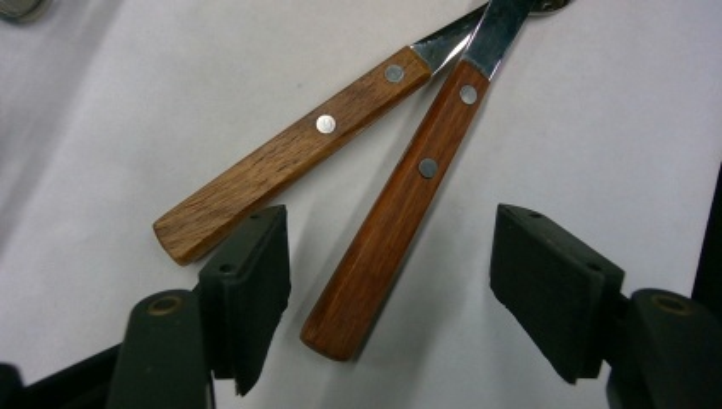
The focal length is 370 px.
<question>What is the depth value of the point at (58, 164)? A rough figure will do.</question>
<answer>Roughly 123 millimeters</answer>
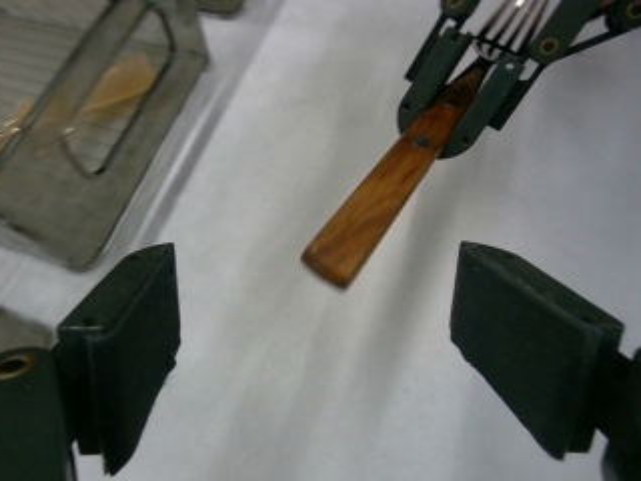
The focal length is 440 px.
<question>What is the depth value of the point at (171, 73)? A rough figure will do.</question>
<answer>Roughly 216 millimeters</answer>
